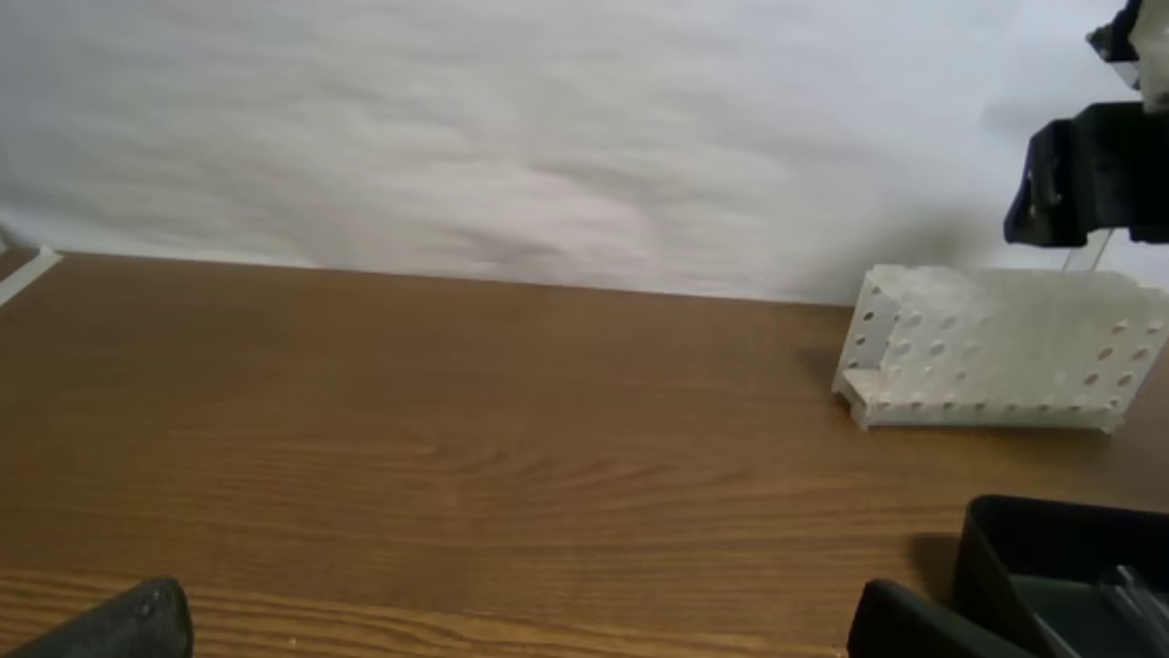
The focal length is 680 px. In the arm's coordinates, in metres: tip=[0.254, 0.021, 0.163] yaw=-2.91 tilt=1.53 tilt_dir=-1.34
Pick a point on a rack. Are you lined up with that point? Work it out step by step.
Rack: at (1004, 351)
Where the gripper would land if it went straight down: below the picture
Gap right in the picture ~ 0.290 m
Gap up in the picture ~ 0.326 m
Picture right, in the arm's axes = (cos(yaw), sin(yaw)) = (cos(-2.91), sin(-2.91)) = (-0.973, -0.230)
Picture up, in the arm's axes = (-sin(yaw), cos(yaw)) = (0.230, -0.973)
Move = gap right * picture right + gap up * picture up = 0.290 * (-0.973, -0.230) + 0.326 * (0.230, -0.973) = (-0.207, -0.384) m
Target = tip + move = (0.254, 0.021) + (-0.207, -0.384) = (0.047, -0.363) m
Length of the move = sqrt((-0.207)**2 + (-0.384)**2) = 0.436 m
Lined up (within 0.02 m)? 0.436 >= 0.02, so no
